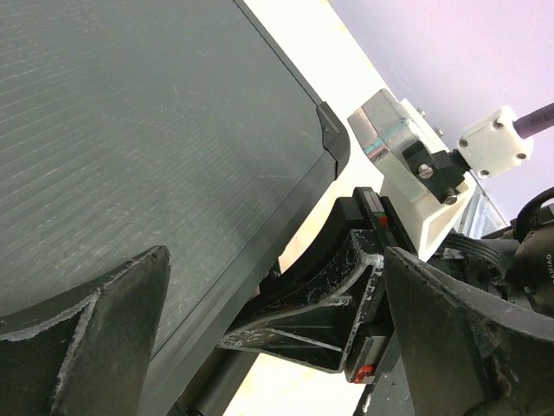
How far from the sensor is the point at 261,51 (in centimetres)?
25.1

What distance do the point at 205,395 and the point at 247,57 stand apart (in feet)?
0.69

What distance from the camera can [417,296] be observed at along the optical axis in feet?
0.37

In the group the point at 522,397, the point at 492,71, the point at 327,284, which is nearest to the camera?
the point at 522,397

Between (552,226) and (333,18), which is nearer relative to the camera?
(552,226)

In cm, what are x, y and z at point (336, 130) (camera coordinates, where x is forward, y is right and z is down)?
(26.6, 4.2, -5.5)

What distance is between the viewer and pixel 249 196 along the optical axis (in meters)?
0.19

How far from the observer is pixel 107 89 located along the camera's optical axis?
0.546 feet

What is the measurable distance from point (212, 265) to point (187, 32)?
0.14 m

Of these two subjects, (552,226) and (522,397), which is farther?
(552,226)

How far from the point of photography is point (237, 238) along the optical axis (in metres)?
0.18

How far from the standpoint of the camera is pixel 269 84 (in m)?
0.24

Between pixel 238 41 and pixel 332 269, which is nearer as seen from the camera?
pixel 332 269

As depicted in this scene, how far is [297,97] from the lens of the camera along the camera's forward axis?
0.25 metres

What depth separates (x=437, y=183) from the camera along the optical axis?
14.9 cm

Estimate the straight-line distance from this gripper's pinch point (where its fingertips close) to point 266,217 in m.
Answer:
0.05

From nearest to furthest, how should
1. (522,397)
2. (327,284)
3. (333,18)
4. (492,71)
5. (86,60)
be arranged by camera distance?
1. (522,397)
2. (86,60)
3. (327,284)
4. (333,18)
5. (492,71)

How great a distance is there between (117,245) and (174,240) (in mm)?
23

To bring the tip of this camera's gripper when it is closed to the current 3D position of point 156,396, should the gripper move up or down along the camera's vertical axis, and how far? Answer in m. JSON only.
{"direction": "down", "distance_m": 0.047}

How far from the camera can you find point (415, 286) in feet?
0.38

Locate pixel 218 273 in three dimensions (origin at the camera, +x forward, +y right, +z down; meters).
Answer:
(0.164, -0.026, 0.029)

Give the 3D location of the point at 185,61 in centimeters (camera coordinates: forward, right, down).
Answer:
(20.4, -5.0, -8.0)

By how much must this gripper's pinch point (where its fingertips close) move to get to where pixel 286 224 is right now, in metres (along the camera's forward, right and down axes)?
(0.052, 0.006, -0.011)

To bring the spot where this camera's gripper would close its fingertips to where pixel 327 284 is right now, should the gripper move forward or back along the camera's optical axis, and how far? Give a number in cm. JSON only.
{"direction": "forward", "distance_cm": 4.4}

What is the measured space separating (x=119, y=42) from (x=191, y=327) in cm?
13.9

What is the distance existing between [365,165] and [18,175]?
391 millimetres

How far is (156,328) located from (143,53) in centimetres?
13.5
